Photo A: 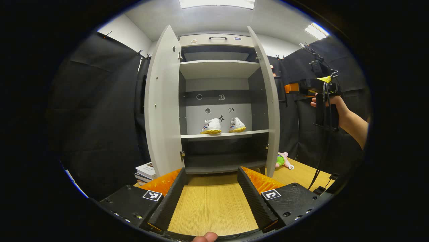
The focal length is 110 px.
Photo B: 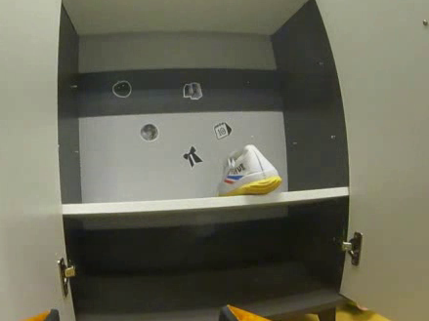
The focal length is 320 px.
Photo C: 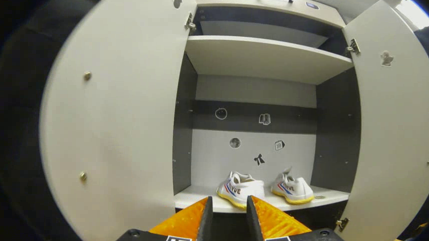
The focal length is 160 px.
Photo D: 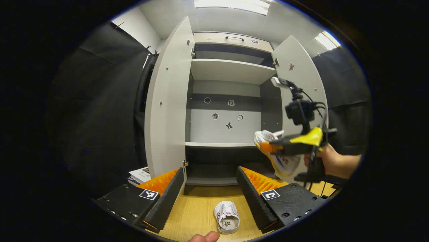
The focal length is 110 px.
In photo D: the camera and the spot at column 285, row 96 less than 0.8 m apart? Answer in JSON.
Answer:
{"result": true}
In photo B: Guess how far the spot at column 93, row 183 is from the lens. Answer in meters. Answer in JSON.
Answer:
{"result_m": 0.627}
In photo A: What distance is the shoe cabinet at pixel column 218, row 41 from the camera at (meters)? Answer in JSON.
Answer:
{"result_m": 0.482}
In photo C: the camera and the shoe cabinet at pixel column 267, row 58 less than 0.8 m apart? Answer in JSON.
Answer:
{"result": true}
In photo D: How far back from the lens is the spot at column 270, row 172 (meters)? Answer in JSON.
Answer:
{"result_m": 0.455}
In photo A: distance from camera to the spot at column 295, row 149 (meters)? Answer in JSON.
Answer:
{"result_m": 0.924}
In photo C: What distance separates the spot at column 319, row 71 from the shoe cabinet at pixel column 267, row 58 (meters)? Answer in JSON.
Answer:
{"result_m": 0.188}
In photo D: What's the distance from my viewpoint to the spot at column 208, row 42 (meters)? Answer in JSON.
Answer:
{"result_m": 0.442}
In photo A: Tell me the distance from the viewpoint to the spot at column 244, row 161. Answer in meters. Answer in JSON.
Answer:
{"result_m": 0.544}
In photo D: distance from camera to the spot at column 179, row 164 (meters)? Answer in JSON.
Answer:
{"result_m": 0.333}
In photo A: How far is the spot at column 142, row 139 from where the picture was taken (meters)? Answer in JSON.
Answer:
{"result_m": 0.847}
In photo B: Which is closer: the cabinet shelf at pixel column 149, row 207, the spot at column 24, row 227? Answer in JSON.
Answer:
{"result": "spot at column 24, row 227"}
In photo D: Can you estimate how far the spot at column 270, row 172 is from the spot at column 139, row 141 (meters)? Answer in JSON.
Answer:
{"result_m": 1.034}
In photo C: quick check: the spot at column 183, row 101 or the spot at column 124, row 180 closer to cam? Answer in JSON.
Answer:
{"result": "spot at column 124, row 180"}
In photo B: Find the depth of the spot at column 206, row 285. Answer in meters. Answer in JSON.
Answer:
{"result_m": 0.531}
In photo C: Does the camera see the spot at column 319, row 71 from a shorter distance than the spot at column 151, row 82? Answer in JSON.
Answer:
{"result": false}
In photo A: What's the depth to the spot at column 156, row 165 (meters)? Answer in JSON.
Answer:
{"result_m": 0.247}
